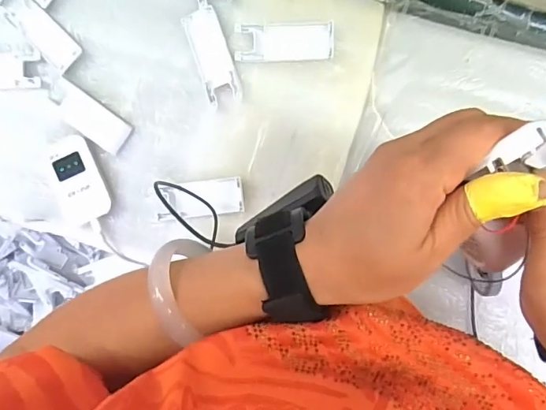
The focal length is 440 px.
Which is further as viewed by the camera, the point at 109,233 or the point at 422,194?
the point at 109,233

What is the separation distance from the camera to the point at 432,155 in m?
0.20

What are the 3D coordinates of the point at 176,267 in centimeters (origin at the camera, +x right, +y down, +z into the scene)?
(-5.6, 3.7, 26.0)

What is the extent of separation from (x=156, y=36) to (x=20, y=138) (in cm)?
20.4

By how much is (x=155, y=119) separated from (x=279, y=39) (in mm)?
167

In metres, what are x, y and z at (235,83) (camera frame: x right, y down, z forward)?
(-0.041, -0.133, 0.487)

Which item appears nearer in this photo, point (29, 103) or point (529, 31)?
point (529, 31)

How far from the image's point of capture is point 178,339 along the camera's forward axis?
248mm

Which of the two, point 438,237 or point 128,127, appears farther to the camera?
point 128,127

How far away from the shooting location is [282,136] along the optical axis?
1.614 feet

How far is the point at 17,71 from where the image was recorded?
0.52m

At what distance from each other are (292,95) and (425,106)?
14.5cm

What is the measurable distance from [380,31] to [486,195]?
0.34 m

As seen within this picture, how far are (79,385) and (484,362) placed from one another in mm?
198

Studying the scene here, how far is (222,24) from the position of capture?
48.7cm

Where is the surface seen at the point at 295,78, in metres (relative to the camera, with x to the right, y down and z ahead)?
(0.025, -0.137, 0.482)

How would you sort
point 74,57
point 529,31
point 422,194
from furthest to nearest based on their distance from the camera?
1. point 74,57
2. point 529,31
3. point 422,194

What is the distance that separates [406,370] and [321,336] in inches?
2.04

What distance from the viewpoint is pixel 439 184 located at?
193mm

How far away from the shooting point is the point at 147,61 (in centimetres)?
50.8

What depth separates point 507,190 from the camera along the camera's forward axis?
0.609 feet

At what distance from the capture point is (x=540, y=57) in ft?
1.54

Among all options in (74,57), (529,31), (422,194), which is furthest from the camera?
(74,57)
